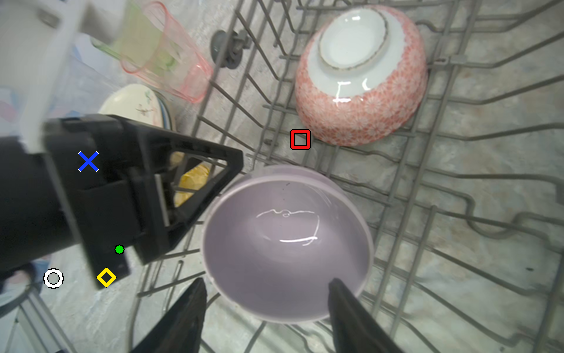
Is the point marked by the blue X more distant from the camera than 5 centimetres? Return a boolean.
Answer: True
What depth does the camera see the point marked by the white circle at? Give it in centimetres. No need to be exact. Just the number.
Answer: 41
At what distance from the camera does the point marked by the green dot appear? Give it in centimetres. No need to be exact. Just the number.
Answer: 9
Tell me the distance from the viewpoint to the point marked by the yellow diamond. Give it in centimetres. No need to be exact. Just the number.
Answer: 9
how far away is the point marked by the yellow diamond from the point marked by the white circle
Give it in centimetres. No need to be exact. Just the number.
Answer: 52
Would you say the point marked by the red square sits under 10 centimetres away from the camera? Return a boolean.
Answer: False
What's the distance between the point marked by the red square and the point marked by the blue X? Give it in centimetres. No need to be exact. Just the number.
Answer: 18
